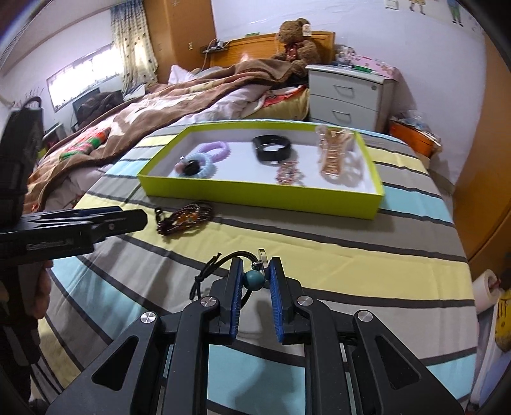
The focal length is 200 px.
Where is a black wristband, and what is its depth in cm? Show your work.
Location: (281, 154)
Edge pixels: (255, 148), (291, 148)
Size in the image = 291 - 255 = 36 px
Actual size ≈ 4.6 cm
Distance = focal length * actual size / size in the image = 200 * 4.6 / 36 = 25.6 cm
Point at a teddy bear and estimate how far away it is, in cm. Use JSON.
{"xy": [300, 52], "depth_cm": 80.8}
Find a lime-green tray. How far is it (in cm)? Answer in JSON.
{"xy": [341, 202], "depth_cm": 16.7}
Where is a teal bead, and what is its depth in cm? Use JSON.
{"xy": [252, 278], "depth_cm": 10.8}
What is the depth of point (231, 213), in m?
0.198
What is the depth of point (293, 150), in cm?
26.9
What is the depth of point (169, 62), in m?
1.576
